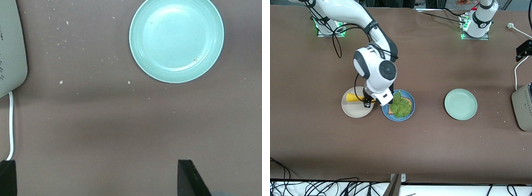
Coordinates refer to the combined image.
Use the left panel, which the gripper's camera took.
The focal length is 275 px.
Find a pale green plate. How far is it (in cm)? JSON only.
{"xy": [176, 34], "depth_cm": 58.8}
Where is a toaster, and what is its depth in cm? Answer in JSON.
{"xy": [0, 31], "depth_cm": 47.7}
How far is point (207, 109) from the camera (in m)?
0.618
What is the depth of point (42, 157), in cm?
64.2
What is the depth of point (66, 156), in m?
0.640
